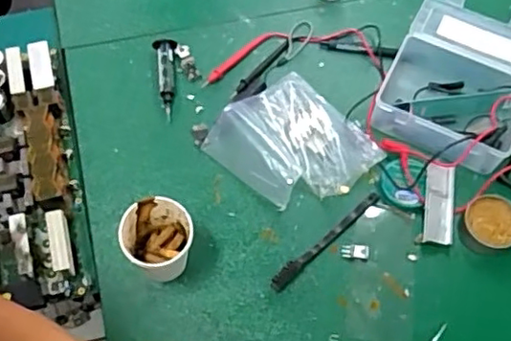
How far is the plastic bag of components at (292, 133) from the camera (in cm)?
74.1
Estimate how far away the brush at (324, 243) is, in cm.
70.2
